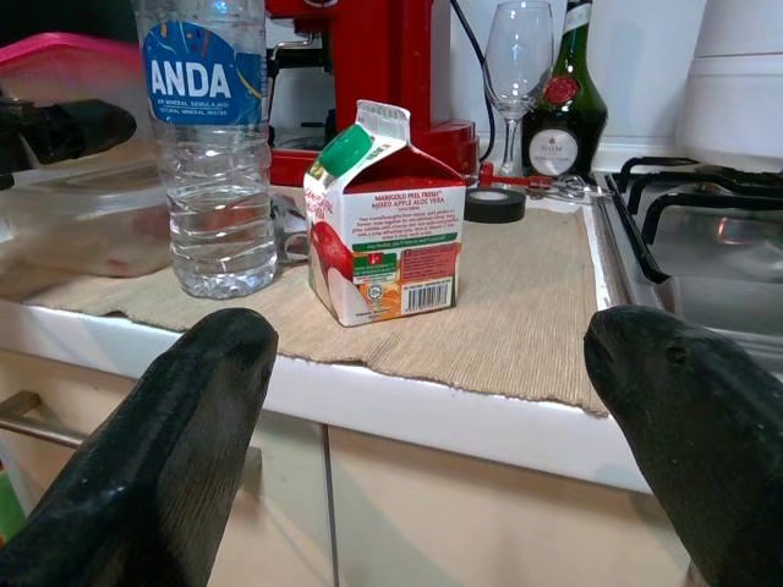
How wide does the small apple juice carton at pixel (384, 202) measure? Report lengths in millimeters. 84
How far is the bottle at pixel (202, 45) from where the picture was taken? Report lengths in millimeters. 232
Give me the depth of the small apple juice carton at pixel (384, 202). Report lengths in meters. 0.237
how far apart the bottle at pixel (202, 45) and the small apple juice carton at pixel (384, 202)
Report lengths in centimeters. 11.4
